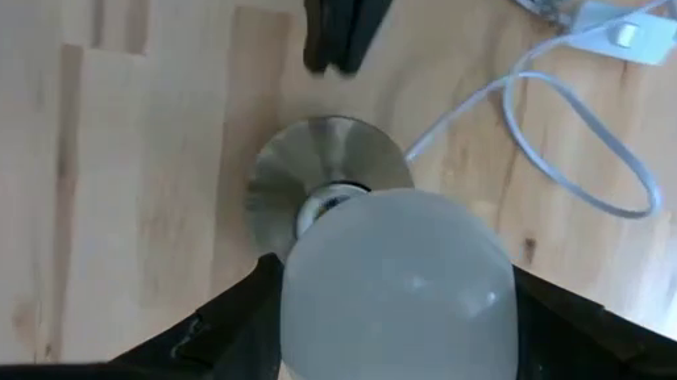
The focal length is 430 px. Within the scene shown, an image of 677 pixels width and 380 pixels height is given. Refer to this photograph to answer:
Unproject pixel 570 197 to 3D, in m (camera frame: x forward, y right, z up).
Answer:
(0.275, 0.152, -0.005)

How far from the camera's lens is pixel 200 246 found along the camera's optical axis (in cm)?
25.2

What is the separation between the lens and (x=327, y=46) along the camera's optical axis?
124mm

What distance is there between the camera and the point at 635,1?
0.262 metres

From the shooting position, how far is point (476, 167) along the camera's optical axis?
0.868ft

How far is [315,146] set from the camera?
23.8 centimetres

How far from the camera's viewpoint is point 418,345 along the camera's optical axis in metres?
0.084

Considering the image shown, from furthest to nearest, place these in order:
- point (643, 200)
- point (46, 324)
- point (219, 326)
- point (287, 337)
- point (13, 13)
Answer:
point (643, 200)
point (46, 324)
point (13, 13)
point (287, 337)
point (219, 326)

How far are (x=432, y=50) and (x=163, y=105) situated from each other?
0.157 metres

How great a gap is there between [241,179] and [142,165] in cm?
5.5

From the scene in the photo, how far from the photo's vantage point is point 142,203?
245 mm

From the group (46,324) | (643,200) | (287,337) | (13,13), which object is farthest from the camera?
(643,200)

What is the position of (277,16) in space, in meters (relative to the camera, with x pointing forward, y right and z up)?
(0.240, -0.034, 0.096)

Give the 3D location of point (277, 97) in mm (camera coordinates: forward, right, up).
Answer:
(246, -35, 52)

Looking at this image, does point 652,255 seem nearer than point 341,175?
No

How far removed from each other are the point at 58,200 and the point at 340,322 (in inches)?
8.68

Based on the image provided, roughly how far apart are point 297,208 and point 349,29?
0.132 m

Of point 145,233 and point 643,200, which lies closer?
point 145,233

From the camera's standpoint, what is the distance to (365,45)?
126 millimetres

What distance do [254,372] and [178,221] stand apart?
19.1 cm

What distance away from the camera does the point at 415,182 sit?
0.262 m

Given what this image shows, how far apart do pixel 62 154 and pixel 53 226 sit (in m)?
0.041

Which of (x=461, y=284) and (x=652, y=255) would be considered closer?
(x=461, y=284)
